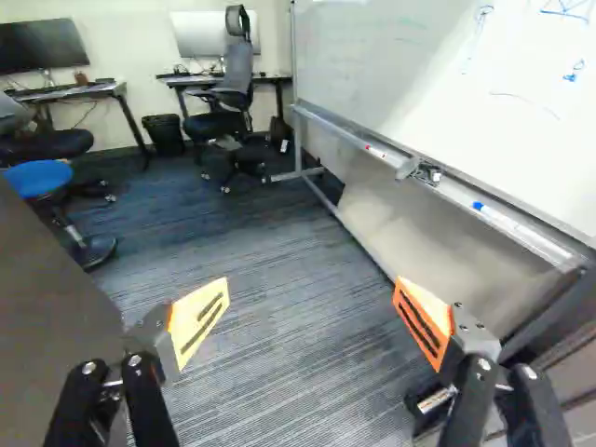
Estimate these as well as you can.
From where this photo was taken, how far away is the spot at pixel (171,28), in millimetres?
It's roughly 2158 millimetres from the lens.
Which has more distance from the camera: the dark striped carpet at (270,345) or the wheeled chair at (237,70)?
The wheeled chair is the farther one.
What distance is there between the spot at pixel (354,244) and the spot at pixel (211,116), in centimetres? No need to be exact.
156 centimetres or so.
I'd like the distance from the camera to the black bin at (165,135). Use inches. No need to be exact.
The depth is 98 inches.
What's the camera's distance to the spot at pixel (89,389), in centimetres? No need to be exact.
Close to 9 centimetres.
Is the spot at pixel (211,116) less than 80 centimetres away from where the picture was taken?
no
